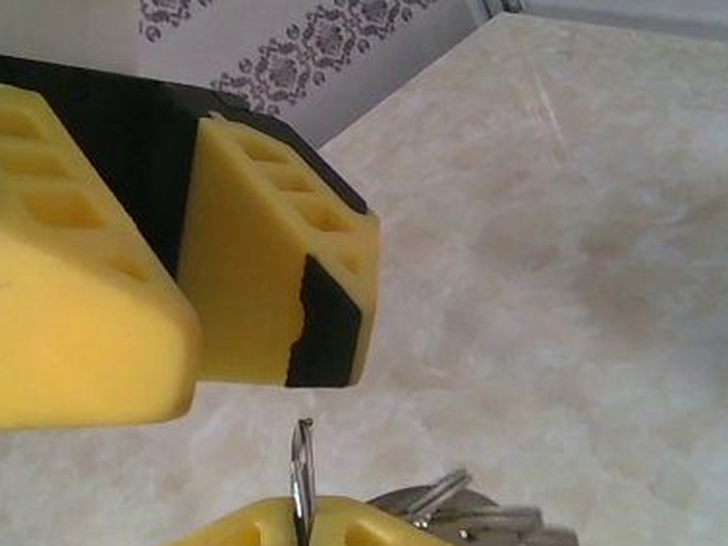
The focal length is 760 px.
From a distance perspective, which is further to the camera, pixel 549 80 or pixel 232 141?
pixel 549 80

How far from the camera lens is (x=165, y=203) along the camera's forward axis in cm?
16.0

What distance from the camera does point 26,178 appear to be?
0.10 meters

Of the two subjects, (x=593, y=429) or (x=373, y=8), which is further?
(x=373, y=8)

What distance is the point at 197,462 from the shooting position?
1.638ft

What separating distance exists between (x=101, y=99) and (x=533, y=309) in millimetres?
354

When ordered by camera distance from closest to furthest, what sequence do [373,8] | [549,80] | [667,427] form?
[667,427] < [549,80] < [373,8]

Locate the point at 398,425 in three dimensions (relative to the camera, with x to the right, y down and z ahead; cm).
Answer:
(1.9, 8.8, 44.7)

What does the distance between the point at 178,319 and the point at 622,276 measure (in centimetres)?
40.1

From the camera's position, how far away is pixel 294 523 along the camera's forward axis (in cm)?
8.3

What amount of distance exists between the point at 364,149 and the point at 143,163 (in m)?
0.56

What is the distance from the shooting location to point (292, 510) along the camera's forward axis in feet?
0.29

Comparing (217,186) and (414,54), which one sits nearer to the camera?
(217,186)

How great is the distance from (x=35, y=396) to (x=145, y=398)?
1.5 centimetres

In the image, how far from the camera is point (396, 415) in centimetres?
45.4

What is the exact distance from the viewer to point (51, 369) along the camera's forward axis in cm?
9.5

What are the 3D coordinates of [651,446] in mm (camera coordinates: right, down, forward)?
(135, 82, 370)

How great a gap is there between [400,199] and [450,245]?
0.09 meters

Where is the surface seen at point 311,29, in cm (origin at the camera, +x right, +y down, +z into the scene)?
(-5.3, -24.6, 76.1)

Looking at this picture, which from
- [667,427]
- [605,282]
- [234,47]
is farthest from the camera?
[234,47]

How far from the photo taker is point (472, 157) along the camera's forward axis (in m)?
0.62

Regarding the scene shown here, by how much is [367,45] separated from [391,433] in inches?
19.05

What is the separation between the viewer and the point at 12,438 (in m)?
0.62
